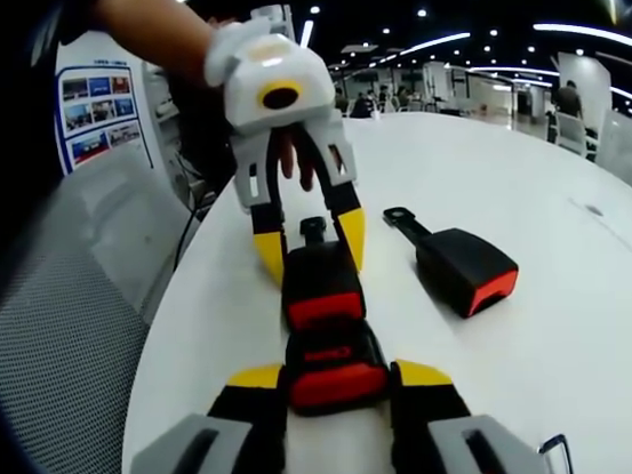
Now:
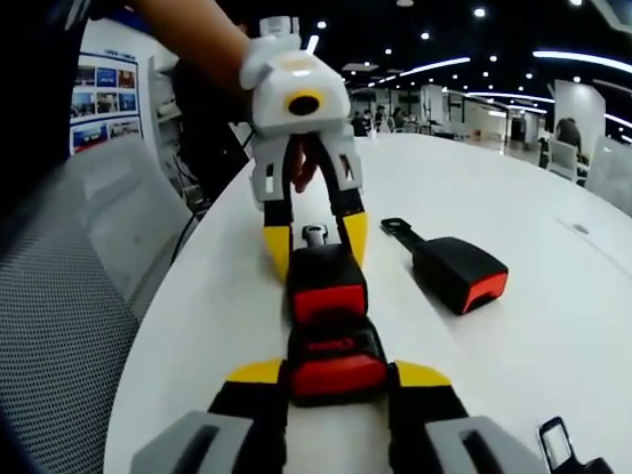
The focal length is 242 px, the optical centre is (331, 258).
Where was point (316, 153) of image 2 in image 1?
[304, 145]
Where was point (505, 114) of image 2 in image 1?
[510, 88]
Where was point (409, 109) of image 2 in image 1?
[413, 87]
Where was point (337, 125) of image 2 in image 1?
[322, 113]
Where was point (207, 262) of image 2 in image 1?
[207, 267]
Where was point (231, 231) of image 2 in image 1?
[231, 231]
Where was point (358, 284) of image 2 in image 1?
[353, 292]
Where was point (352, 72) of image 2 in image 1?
[351, 54]
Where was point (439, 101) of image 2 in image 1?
[442, 77]
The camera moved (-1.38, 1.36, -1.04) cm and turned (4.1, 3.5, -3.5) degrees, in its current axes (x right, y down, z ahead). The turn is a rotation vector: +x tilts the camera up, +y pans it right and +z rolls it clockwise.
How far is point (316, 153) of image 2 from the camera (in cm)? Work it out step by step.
Same point in image 1: (304, 145)
Lens distortion: too large to triangulate
Estimated depth ≈ 20.7 cm
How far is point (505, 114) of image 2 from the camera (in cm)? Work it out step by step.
Same point in image 1: (510, 88)
Lens distortion: too large to triangulate
Estimated depth ≈ 377.3 cm
